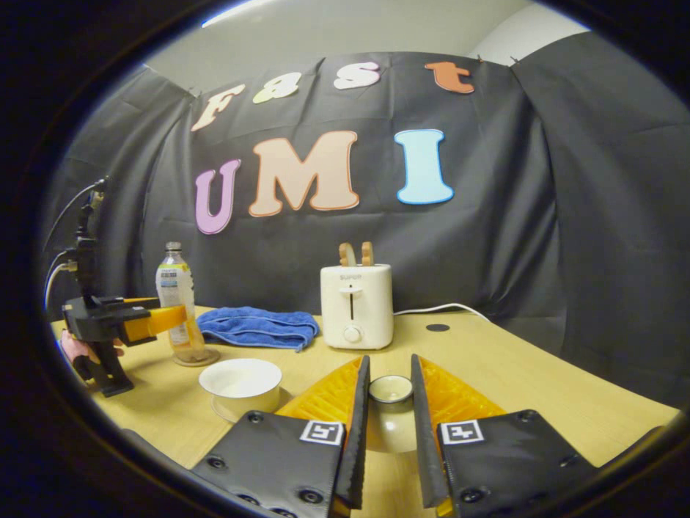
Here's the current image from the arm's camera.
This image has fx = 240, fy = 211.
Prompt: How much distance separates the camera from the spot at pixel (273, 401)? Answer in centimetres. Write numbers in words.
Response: twenty centimetres

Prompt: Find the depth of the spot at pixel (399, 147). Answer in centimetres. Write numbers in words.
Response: seventy-three centimetres

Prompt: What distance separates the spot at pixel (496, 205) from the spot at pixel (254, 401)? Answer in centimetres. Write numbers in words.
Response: seventy-nine centimetres

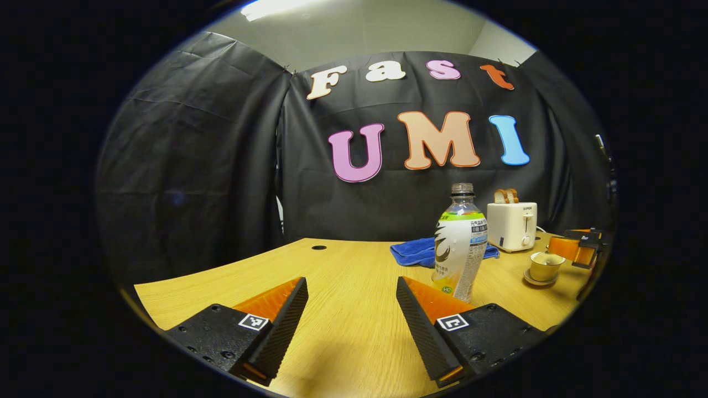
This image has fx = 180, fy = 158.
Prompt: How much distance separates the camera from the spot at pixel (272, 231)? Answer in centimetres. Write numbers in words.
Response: seventy-seven centimetres

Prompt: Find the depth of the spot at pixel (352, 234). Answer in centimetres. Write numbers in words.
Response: seventy-eight centimetres

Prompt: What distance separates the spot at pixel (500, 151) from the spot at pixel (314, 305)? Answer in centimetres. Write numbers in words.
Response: ninety-three centimetres

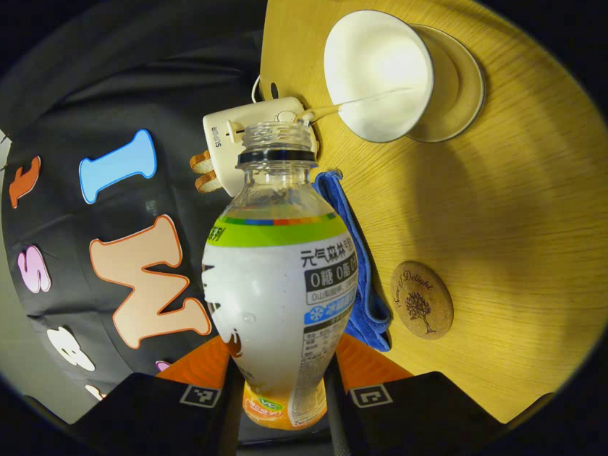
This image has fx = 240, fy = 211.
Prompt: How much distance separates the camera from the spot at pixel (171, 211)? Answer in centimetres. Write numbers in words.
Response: fifty-two centimetres

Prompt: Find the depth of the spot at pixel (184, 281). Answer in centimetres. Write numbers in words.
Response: fifty centimetres

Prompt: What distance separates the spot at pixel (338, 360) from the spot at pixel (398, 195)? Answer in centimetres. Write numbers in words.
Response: seventeen centimetres

